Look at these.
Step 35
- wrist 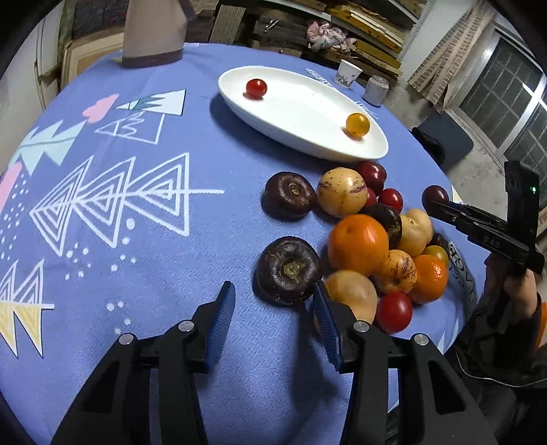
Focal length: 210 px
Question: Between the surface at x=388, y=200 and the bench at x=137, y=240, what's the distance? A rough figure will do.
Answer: 23 centimetres.

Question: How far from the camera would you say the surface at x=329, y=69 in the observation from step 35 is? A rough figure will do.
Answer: 62 centimetres.

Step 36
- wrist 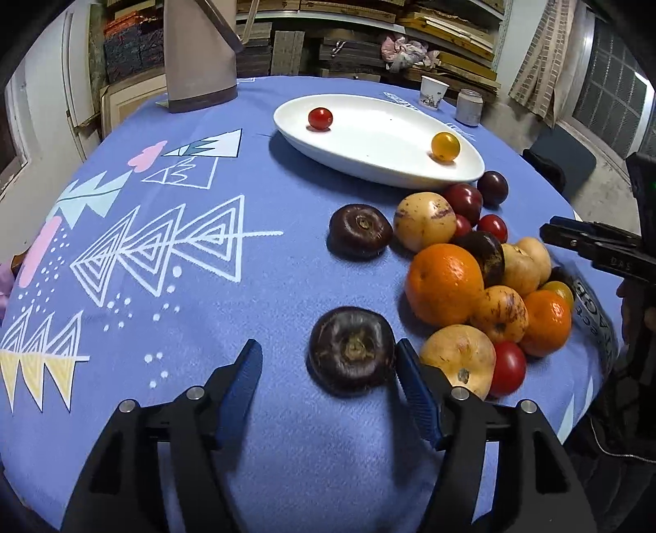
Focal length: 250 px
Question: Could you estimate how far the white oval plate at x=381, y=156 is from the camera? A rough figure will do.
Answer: 25 centimetres.

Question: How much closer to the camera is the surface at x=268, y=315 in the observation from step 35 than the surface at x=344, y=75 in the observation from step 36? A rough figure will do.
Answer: 98 centimetres.

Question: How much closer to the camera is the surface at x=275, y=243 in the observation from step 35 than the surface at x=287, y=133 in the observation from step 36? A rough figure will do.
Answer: 7 centimetres.

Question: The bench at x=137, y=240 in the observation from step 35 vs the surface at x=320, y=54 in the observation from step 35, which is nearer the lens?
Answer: The bench at x=137, y=240 in the observation from step 35.

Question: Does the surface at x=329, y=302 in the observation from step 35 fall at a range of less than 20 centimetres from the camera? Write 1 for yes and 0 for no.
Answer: 1

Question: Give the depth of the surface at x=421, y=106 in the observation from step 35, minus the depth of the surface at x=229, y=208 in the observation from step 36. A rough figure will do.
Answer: 97 centimetres.

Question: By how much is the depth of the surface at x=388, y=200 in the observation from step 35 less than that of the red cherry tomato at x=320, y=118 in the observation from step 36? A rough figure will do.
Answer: 6 centimetres.

